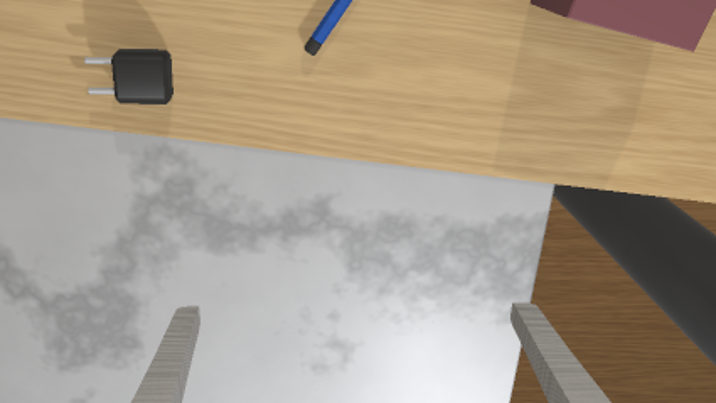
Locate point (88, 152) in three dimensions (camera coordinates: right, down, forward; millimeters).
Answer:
(-181, -33, 417)

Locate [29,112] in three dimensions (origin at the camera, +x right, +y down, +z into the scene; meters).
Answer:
(-0.213, -0.058, 0.399)

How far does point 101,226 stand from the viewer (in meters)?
0.441

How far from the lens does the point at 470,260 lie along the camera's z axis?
1.597 feet

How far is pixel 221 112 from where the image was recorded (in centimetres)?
41.5

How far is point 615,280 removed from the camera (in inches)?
66.18

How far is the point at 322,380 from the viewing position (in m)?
0.519

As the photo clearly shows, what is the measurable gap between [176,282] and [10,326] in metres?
0.133

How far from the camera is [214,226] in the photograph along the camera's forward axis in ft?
1.479

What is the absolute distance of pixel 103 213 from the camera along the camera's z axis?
43.7cm

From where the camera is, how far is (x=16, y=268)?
44.6cm
